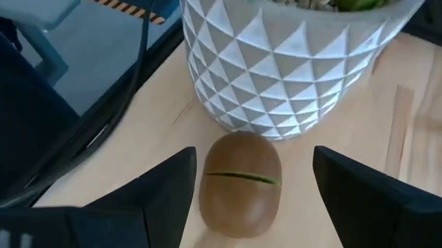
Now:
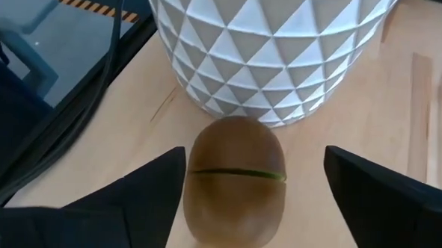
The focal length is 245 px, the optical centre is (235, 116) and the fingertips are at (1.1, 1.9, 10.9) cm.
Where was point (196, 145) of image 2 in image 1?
[210, 153]
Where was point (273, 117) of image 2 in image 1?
[274, 133]
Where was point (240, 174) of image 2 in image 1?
[244, 178]
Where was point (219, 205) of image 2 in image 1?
[227, 200]
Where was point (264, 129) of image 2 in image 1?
[267, 144]
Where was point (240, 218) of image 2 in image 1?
[246, 212]
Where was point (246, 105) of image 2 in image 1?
[253, 123]
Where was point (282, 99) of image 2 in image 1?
[283, 121]
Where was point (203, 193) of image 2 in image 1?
[214, 190]
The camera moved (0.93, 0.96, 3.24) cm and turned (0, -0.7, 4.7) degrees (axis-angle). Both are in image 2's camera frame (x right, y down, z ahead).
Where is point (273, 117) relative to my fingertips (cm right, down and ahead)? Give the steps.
In image 1: (274, 133)
Lens distortion: small
With the camera's turn undone = (274, 133) rotated by (0, 0.7, -4.7) degrees = (278, 130)
Disparity in y = 130 − 117 = 13 px
Pixels from centre = 130 − 116 = 14 px
Depth = (focal length × move down − pixels from centre × move ahead) ÷ disparity = (245 × 0.96 − 14 × 3.24) ÷ 13 = (235.2 − 45.36) ÷ 13 = 189.84 ÷ 13 = 14.6 cm
Right of the camera = (x − centre x) × depth ÷ focal length = (273 − 235) × 14.6 ÷ 245 = 2.3 cm
Down from the camera = (y − centre y) × depth ÷ focal length = (117 − 116) × 14.6 ÷ 245 = 0.1 cm
Offset = (right, down, depth) − fingertips = (2.3, 0.1, 14.6) − (1.1, 1.9, 10.9) = (1.2, -1.8, 3.7) cm
If I closed now, would that point be between the fingertips? no
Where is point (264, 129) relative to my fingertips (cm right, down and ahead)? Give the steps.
In image 1: (267, 144)
Lens distortion: small
With the camera's turn undone = (267, 144) rotated by (0, 0.7, -4.7) degrees = (272, 141)
Disparity in y = 141 − 129 = 12 px
Pixels from centre = 141 − 116 = 25 px
Depth = (focal length × move down − pixels from centre × move ahead) ÷ disparity = (245 × 0.96 − 25 × 3.24) ÷ 12 = (235.2 − 81) ÷ 12 = 154.2 ÷ 12 = 12.8 cm
Right of the camera = (x − centre x) × depth ÷ focal length = (264 − 235) × 12.8 ÷ 245 = 1.5 cm
Down from the camera = (y − centre y) × depth ÷ focal length = (129 − 116) × 12.8 ÷ 245 = 0.7 cm
Offset = (right, down, depth) − fingertips = (1.5, 0.7, 12.8) − (1.1, 1.9, 10.9) = (0.4, -1.2, 1.9) cm
If I closed now, would that point be between the fingertips? no
